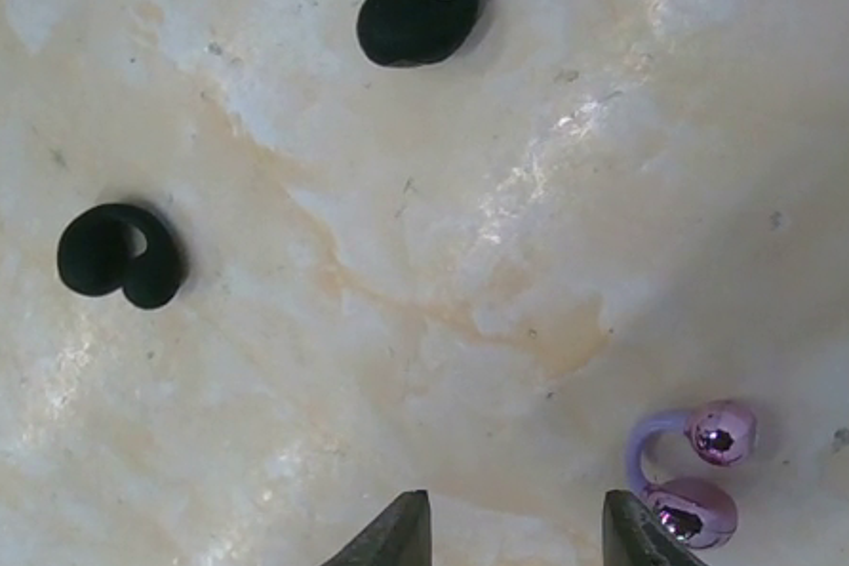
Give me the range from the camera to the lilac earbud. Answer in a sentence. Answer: Measured from the camera, the lilac earbud is 16.6 centimeters away.
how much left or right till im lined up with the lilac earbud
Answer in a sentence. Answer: I need to move sideways to line up with the lilac earbud, and the move is 3.5 centimeters to the right.
